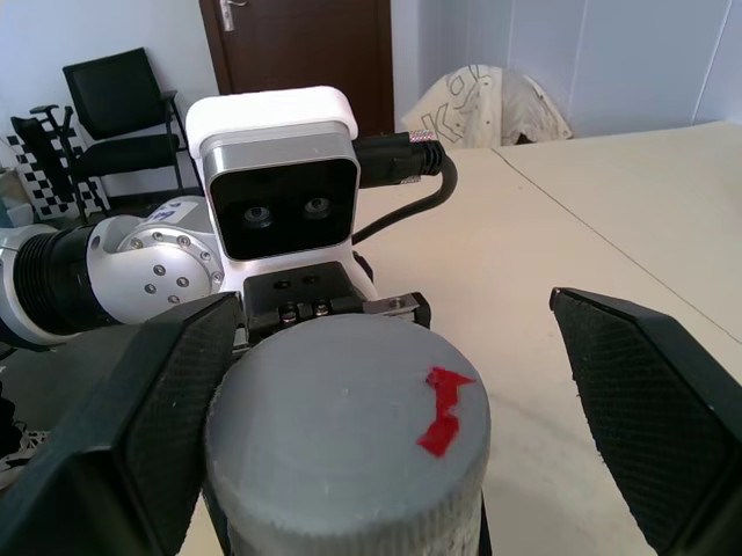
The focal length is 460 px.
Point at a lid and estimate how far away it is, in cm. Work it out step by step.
Location: (349, 429)
Edge pixels: (206, 435), (490, 435)
Apparent size = 490 - 206 = 284 px
Real size ≈ 4.5 cm
Depth = focal length × real size / apparent size = 460 × 4.5 / 284 = 7.3 cm
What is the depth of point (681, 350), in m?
0.067
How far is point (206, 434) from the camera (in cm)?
7.5
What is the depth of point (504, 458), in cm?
25.2
